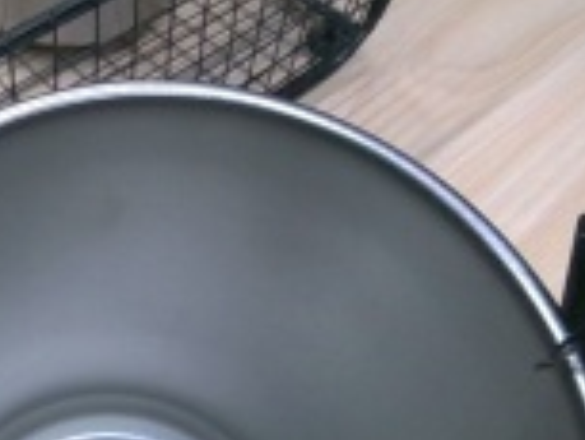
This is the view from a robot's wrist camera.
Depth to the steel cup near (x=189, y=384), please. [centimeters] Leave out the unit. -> 12.8
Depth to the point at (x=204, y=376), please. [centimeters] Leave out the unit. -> 12.7
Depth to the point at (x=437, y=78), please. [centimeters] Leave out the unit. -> 35.1
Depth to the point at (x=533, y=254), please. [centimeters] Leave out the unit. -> 30.7
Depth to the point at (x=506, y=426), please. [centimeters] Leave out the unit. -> 10.1
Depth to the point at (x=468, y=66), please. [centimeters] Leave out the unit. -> 35.9
